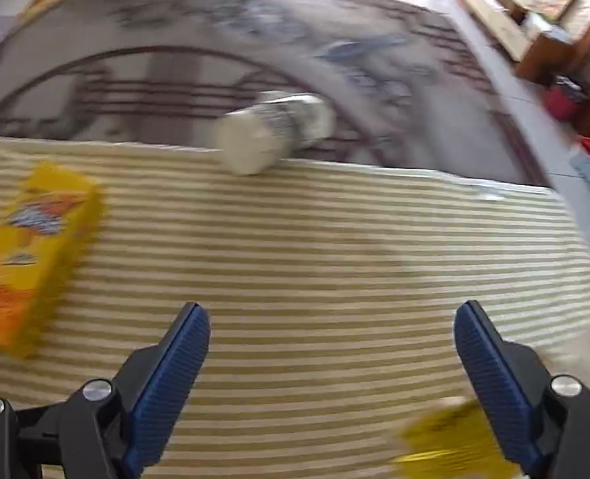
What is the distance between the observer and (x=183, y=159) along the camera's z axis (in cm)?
32.5

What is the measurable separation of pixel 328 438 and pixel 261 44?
413 millimetres

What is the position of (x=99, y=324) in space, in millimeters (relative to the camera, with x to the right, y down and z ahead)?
(-130, 58, 241)

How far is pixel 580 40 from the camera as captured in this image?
1.890 m

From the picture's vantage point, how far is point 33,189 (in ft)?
0.774

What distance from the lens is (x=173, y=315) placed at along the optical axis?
258 mm

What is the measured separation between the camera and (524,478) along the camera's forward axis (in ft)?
0.776

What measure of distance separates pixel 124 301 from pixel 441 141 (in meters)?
0.355

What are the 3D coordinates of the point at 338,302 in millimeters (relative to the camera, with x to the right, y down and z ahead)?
(31, 46, 290)

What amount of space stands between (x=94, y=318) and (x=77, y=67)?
27.5 centimetres

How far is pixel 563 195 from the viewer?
64.76 inches

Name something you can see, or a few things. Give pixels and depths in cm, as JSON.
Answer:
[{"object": "white bottle", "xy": [272, 129], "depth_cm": 30.4}, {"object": "orange box", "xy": [23, 264], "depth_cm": 21.0}, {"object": "yellow carton", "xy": [452, 447], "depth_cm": 19.8}]

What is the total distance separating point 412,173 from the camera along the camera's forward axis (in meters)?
0.372

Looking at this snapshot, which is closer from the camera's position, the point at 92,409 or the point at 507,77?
the point at 92,409

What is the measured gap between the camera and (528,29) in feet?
6.732

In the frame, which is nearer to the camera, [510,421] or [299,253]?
[510,421]

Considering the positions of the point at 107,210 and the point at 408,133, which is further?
the point at 408,133

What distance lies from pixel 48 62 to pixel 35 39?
63mm
